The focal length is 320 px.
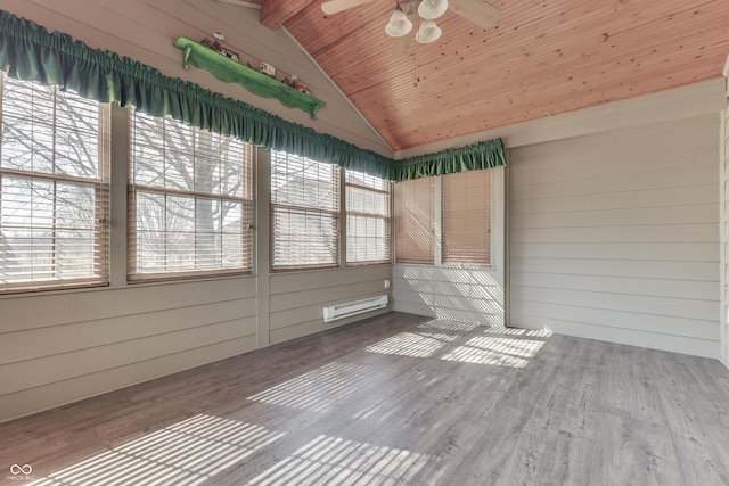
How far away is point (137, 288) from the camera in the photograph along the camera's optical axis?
102 inches

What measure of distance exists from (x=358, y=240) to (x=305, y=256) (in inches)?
41.3

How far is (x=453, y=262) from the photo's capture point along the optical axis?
189 inches

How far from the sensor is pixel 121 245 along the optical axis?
99.0 inches

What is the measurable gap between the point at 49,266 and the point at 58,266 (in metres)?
0.05

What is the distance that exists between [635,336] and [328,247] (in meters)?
3.74

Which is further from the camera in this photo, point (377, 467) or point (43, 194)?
point (43, 194)

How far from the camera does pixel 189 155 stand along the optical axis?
292cm

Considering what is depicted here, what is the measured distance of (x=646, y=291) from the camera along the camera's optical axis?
3508mm

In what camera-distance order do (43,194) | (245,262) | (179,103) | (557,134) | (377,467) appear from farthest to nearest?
1. (557,134)
2. (245,262)
3. (179,103)
4. (43,194)
5. (377,467)

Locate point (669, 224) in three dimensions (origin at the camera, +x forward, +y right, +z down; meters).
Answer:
(3.38, 3.24, -0.19)

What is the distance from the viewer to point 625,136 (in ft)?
11.8

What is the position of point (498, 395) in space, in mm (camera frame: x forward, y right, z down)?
(2434, 1026, 1170)

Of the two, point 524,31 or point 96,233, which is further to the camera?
point 524,31

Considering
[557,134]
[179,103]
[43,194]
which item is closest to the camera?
[43,194]

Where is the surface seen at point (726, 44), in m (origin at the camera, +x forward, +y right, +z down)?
(2.81, 3.20, -1.75)

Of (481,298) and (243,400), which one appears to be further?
(481,298)

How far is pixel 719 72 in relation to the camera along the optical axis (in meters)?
3.05

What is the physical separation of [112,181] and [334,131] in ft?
8.52

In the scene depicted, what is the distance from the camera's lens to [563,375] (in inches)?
111

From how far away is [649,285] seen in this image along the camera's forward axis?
11.5 feet

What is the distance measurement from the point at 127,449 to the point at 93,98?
2.32 m

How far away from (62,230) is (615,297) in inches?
210
